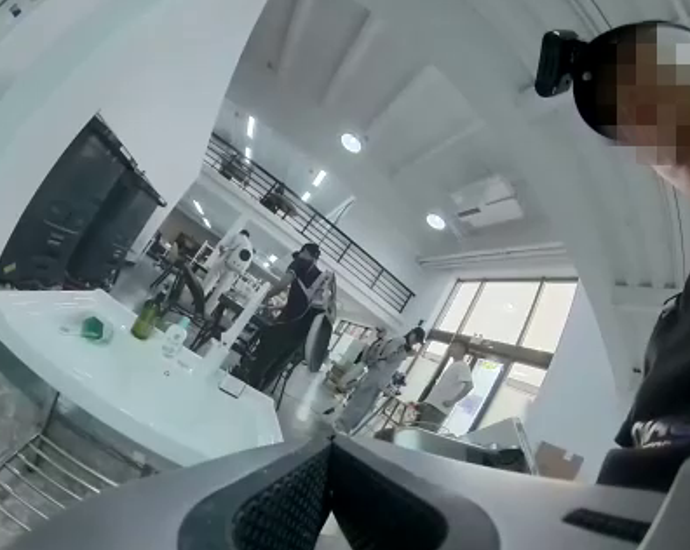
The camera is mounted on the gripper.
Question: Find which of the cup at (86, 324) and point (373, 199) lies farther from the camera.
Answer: point (373, 199)

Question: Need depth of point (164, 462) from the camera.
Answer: 0.32 m

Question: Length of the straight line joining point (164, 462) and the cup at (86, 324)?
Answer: 0.43 m

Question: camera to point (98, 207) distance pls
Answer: 1.19 m

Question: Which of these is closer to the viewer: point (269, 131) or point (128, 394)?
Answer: point (128, 394)

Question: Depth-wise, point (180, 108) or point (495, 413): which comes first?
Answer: point (180, 108)

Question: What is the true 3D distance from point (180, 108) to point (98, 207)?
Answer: 1.88 m

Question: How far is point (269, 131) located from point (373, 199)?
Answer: 3.40 m

